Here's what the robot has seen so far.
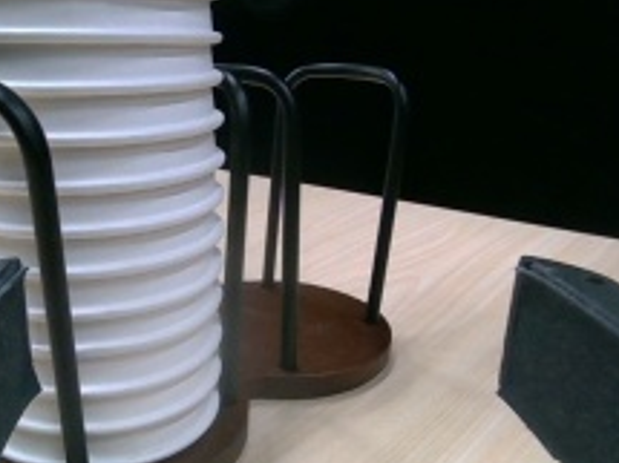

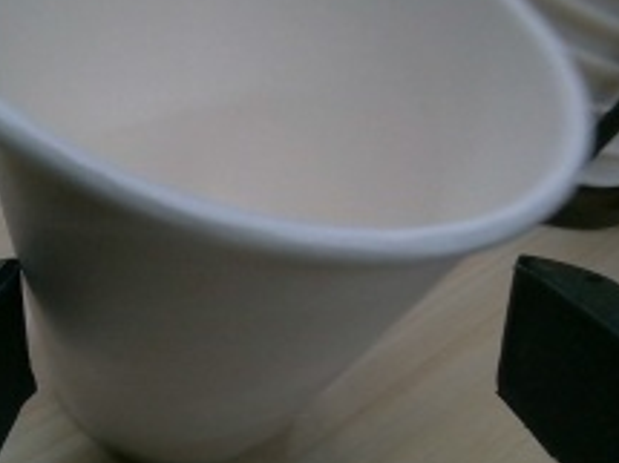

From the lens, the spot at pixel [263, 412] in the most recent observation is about 10.8 centimeters away.
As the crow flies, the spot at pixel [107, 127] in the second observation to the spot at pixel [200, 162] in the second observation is 2.7 centimeters.
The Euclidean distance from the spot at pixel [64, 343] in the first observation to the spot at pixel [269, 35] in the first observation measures 143.1 centimeters.
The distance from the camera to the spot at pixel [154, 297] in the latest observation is 7.2 centimeters.
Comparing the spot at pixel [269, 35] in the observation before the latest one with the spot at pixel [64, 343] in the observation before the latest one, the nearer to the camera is the spot at pixel [64, 343] in the observation before the latest one.
